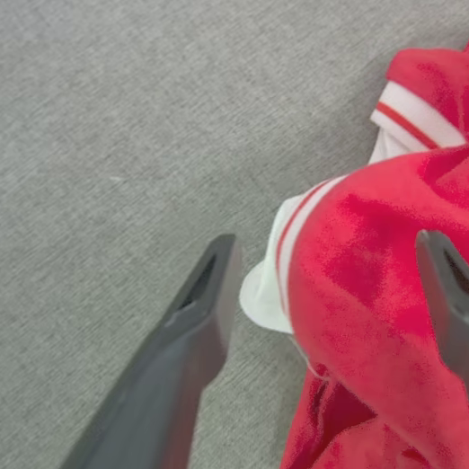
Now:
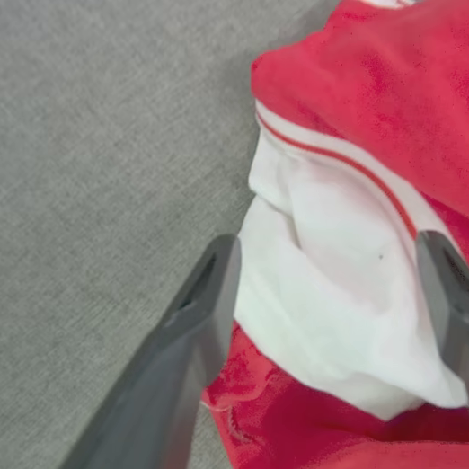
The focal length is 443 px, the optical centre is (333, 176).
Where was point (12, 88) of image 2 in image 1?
[185, 156]
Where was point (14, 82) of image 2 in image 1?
[188, 151]
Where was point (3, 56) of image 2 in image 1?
[178, 126]
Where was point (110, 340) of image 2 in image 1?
[260, 399]
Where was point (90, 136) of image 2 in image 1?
[252, 202]
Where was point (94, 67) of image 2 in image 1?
[257, 137]
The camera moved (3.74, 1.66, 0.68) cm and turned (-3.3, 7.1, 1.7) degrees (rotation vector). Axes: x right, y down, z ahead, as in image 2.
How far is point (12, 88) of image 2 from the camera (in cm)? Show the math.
Match in image 1: (185, 156)
Lens distortion: too large to triangulate
Depth ≈ 15.7 cm
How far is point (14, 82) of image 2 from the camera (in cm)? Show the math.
Match in image 1: (188, 151)
Lens distortion: too large to triangulate
Depth ≈ 15.8 cm
